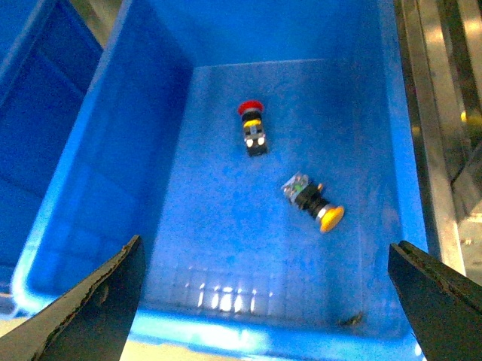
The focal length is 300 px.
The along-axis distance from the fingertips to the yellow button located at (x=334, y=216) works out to 21.8 centimetres.
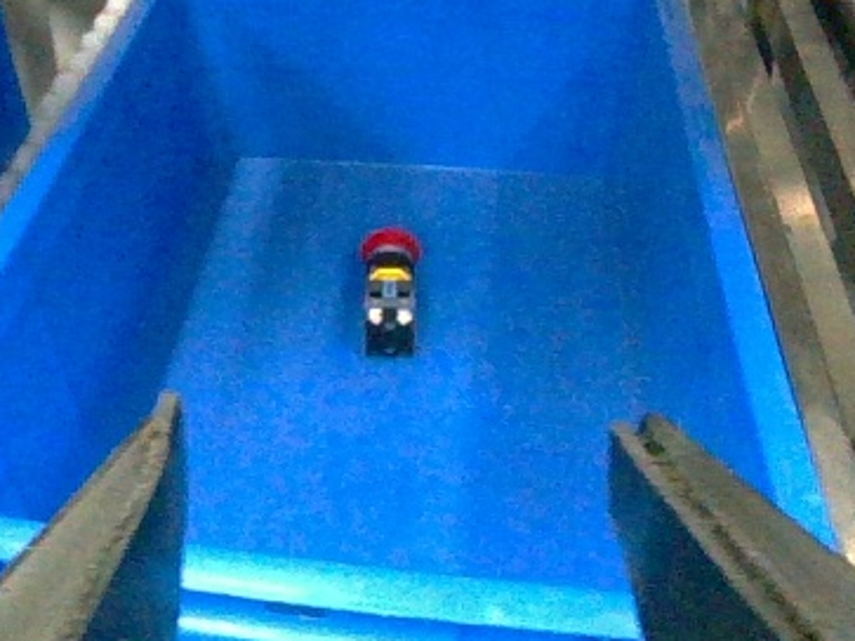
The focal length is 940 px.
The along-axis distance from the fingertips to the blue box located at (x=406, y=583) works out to 11.3 centimetres.
